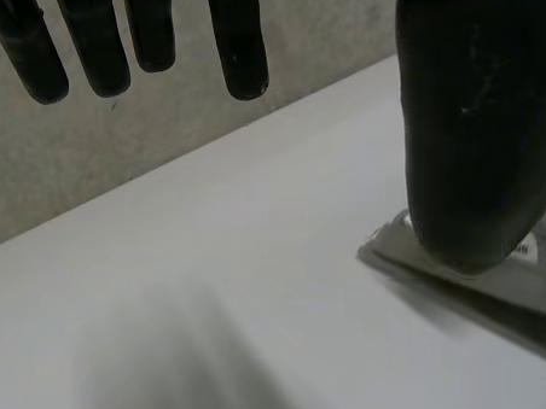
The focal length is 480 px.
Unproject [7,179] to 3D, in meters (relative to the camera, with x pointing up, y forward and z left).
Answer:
(0.030, 0.538, 0.316)

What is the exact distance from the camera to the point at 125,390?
24.1 cm

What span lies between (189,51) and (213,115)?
0.090m

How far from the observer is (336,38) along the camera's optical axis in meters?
0.675

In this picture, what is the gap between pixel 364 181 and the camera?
0.342 meters

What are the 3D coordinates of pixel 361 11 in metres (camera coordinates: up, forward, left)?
(0.278, 0.682, -0.127)

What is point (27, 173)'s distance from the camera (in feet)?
1.790

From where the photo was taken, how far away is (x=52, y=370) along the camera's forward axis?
0.888 feet

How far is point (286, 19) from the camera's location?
635 mm

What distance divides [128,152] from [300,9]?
302 millimetres

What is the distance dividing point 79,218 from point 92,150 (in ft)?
0.462

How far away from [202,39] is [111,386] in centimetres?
46.2

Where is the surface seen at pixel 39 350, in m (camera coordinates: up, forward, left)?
(-0.093, 0.291, 0.148)

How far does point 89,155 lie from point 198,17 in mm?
220

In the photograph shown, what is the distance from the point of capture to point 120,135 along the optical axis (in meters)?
0.581

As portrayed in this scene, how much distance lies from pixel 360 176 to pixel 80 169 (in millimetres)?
378

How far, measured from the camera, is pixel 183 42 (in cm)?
58.0

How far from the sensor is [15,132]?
525 mm
